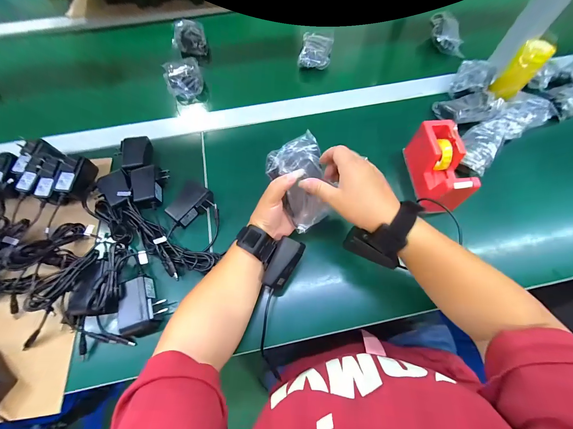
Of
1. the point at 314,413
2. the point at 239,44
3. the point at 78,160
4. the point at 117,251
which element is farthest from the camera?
the point at 239,44

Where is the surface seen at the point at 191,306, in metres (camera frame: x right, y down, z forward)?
(-0.113, 0.110, 0.298)

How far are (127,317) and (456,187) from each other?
47.9cm

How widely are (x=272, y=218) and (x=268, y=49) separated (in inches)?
26.27

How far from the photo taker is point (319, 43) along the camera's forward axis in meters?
0.585

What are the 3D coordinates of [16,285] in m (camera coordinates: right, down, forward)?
(-0.373, 0.098, 0.347)

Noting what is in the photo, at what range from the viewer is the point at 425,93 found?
1.713 ft

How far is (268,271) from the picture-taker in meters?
0.325

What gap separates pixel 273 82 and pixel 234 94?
13.2 centimetres

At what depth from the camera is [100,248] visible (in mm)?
375

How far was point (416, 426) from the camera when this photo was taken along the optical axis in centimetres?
19.0

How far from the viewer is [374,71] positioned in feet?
3.066

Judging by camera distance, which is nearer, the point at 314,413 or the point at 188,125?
the point at 314,413

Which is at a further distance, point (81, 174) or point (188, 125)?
point (188, 125)

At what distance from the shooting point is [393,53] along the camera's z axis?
0.927 metres

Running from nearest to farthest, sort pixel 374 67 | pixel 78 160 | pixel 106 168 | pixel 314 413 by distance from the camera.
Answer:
pixel 314 413, pixel 78 160, pixel 106 168, pixel 374 67

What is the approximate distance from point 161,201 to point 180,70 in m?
0.321

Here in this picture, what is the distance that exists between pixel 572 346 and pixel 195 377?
1.145 ft

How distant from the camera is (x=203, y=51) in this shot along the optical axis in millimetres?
617

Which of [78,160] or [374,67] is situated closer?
[78,160]

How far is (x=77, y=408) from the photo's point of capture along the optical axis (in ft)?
1.236

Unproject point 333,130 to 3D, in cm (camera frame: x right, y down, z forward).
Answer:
(11.1, -20.0, 60.0)

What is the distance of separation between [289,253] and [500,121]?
461mm
